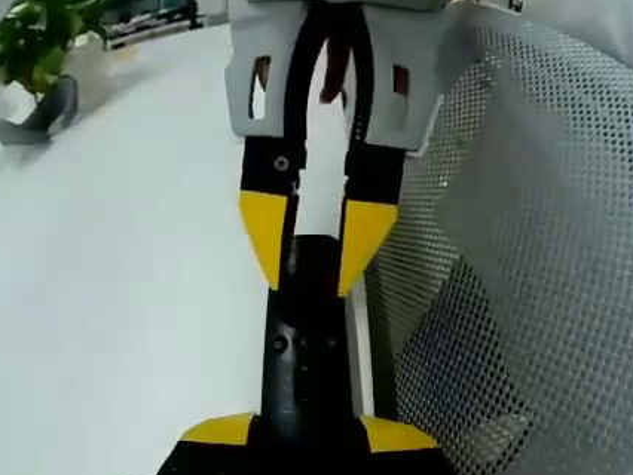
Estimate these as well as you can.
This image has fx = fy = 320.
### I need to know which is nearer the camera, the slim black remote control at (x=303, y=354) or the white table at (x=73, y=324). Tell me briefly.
The slim black remote control.

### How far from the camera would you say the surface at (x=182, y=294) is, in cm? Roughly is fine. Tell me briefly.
Around 16 cm.

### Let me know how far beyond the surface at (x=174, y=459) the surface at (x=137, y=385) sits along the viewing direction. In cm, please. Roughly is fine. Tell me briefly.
That's about 6 cm.

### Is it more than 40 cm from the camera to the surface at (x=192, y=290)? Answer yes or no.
No.

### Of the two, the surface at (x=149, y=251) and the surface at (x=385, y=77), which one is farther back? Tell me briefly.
That would be the surface at (x=149, y=251).

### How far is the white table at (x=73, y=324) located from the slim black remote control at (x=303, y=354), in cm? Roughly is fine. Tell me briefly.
I'd say 15 cm.

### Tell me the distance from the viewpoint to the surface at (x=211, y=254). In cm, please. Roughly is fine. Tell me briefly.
Estimated at 19 cm.

